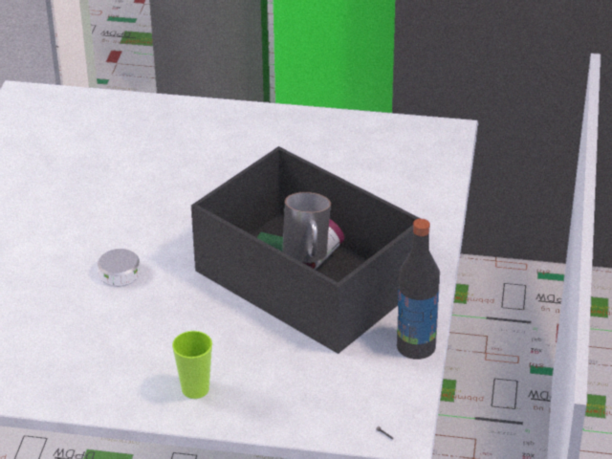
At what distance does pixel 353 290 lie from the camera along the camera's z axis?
10.087ft

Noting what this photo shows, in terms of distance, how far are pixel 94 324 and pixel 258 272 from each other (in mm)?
340

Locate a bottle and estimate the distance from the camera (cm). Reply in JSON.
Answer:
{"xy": [418, 297], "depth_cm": 302.2}

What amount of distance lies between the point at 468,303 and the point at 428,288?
1460 mm

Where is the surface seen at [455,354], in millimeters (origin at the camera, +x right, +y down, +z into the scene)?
(392, 327, 4297)

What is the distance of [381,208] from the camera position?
127.47 inches

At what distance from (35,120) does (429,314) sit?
3.842 feet

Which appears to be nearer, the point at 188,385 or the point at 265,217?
the point at 188,385

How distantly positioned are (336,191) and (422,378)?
1.476 ft

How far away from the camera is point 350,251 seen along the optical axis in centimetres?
336.7

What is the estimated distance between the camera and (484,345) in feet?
14.180

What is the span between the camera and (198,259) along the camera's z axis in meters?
3.299

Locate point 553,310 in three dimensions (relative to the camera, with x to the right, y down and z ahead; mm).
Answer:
(668, 218, 4429)

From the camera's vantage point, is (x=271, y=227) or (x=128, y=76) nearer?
(x=271, y=227)

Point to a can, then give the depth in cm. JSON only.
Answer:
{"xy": [119, 267], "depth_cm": 328.6}

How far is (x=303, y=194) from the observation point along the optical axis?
321.4 centimetres

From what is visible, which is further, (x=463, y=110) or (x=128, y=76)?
(x=128, y=76)

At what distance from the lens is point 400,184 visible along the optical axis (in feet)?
11.647

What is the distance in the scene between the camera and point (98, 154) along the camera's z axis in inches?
143.47
